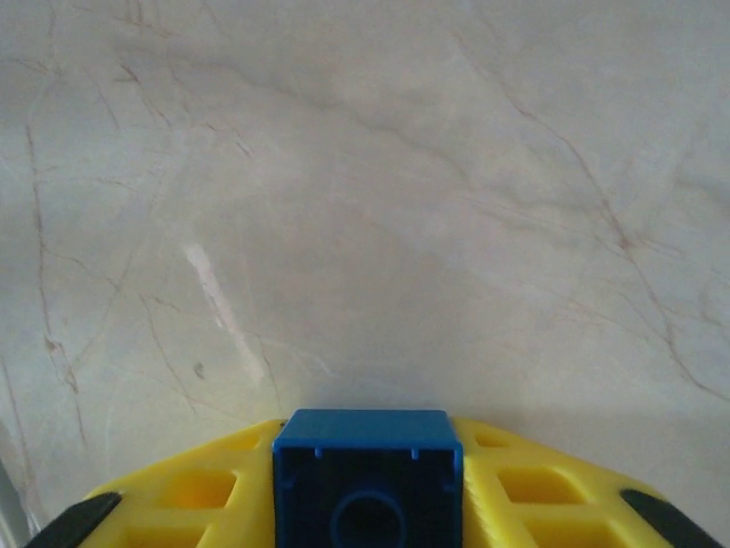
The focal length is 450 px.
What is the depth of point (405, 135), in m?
0.100
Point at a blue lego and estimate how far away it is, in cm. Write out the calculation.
Location: (367, 468)
Edges: (274, 478), (462, 478)
Size in the image = 462 - 274 = 188 px
True size ~ 3.0 cm
Distance = focal length * true size / size in the image = 450 * 3.0 / 188 = 7.2 cm
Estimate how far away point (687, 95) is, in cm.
9.5
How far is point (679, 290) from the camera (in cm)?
9.4
